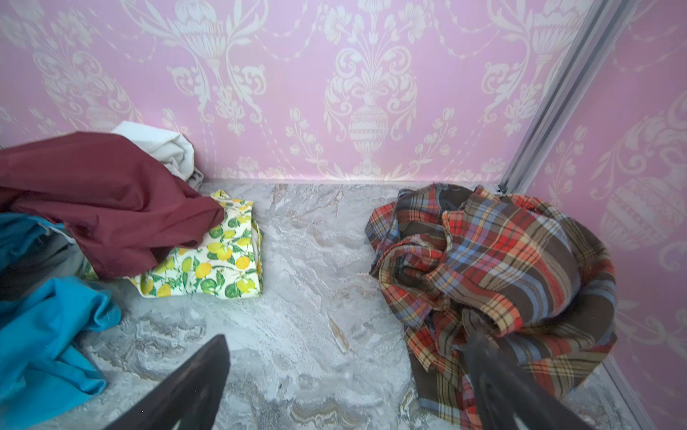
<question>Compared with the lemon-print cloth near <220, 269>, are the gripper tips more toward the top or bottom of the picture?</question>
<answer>bottom</answer>
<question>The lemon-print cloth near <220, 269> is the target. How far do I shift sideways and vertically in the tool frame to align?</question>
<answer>17.9 centimeters left and 14.5 centimeters down</answer>
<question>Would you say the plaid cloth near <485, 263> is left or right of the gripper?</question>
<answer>right</answer>
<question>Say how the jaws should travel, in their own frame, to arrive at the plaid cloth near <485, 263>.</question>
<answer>14.6 centimeters right, 7.0 centimeters down and 13.4 centimeters forward</answer>
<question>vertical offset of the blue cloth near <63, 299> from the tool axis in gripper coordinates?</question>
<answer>14.6 centimeters down</answer>
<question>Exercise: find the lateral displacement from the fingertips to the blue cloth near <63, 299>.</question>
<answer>35.7 centimeters left</answer>
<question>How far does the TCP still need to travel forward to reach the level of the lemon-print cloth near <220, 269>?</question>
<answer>roughly 21.9 centimeters</answer>
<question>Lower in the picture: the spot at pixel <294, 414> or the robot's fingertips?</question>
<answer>the spot at pixel <294, 414></answer>
